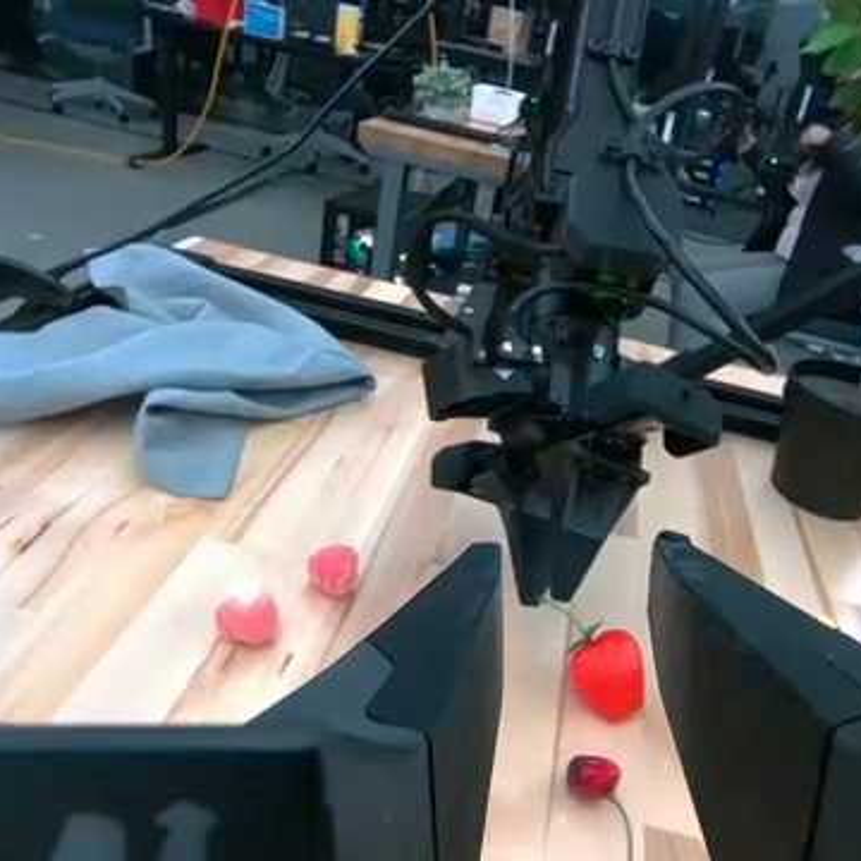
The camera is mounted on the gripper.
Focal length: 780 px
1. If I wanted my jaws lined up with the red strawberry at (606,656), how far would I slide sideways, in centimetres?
right 4.3
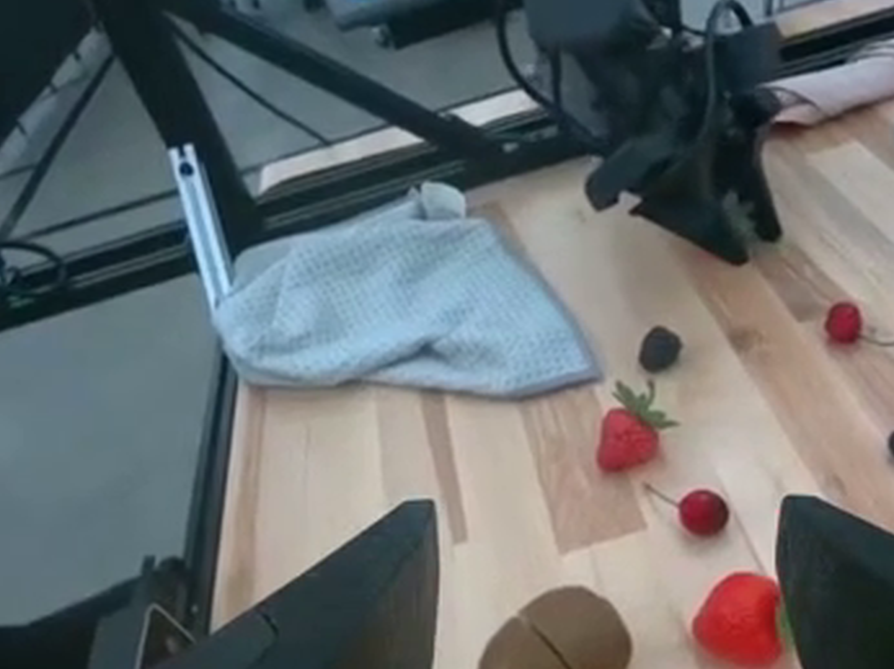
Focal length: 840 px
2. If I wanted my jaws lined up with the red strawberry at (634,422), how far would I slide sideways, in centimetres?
right 4.3
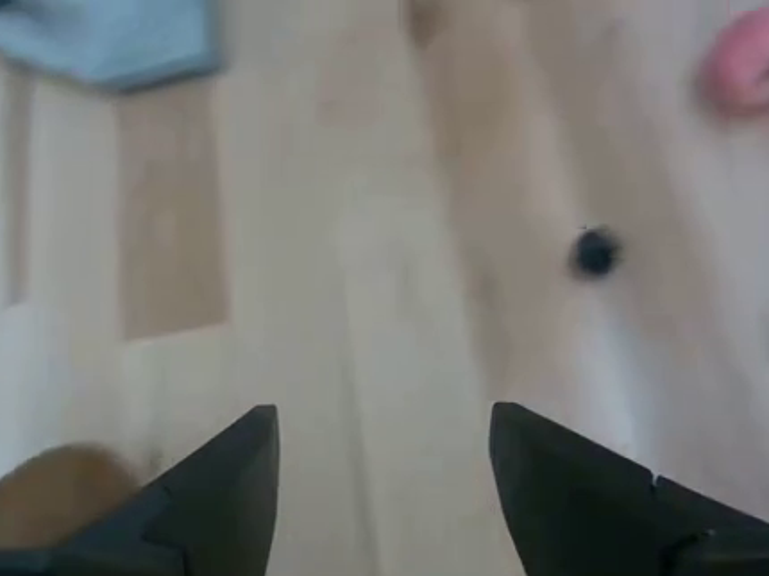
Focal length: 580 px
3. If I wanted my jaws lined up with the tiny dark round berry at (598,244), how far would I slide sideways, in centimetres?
right 7.9
